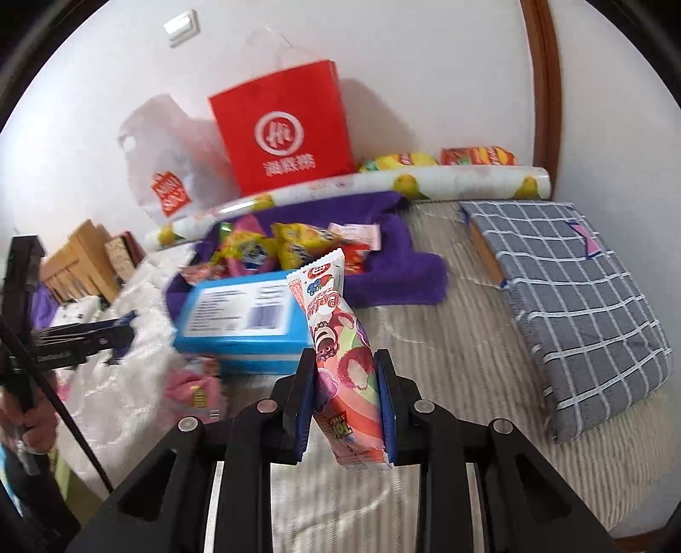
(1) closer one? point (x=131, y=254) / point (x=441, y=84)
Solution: Point (x=441, y=84)
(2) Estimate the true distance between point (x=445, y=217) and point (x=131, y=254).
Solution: 965 mm
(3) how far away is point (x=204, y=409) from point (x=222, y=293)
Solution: 118 mm
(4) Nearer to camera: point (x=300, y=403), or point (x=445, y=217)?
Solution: Point (x=300, y=403)
